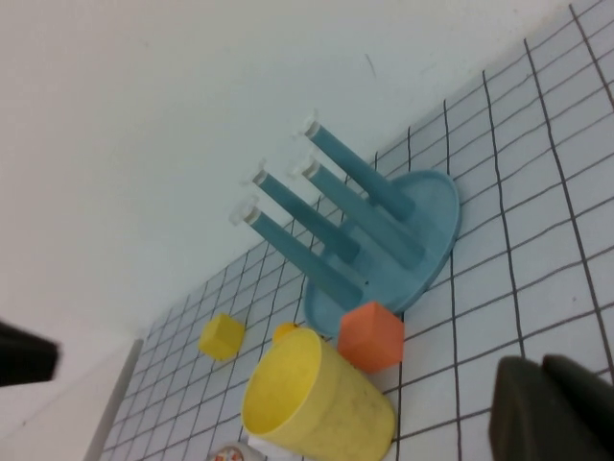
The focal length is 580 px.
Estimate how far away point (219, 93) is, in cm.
58.2
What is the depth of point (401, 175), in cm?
53.1
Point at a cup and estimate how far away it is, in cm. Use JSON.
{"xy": [318, 403], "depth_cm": 31.8}
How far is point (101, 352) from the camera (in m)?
0.91
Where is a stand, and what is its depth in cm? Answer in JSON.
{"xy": [426, 216], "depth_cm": 45.6}
